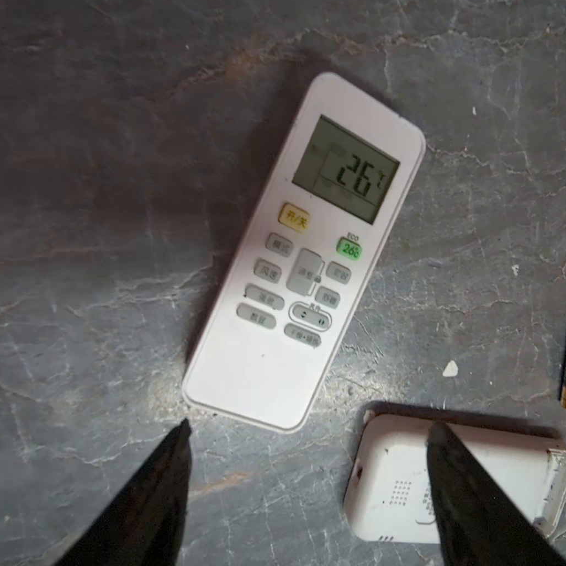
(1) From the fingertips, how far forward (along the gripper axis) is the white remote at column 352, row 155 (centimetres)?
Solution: approximately 8.2 cm
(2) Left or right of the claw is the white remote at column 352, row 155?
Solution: right
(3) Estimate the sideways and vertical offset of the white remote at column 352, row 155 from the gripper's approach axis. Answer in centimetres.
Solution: right 1.9 cm, then up 4.7 cm
